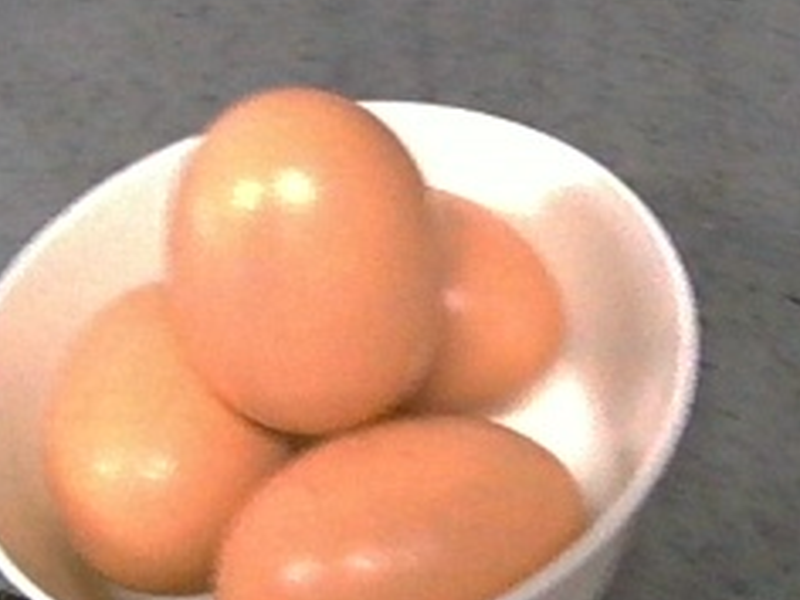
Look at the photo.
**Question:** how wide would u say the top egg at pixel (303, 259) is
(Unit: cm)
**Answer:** around 3.9 cm

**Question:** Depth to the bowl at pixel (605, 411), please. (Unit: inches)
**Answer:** around 9.3 in

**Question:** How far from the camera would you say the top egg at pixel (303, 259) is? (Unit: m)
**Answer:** around 0.186 m

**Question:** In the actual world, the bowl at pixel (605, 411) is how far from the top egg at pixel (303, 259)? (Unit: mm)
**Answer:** around 72 mm

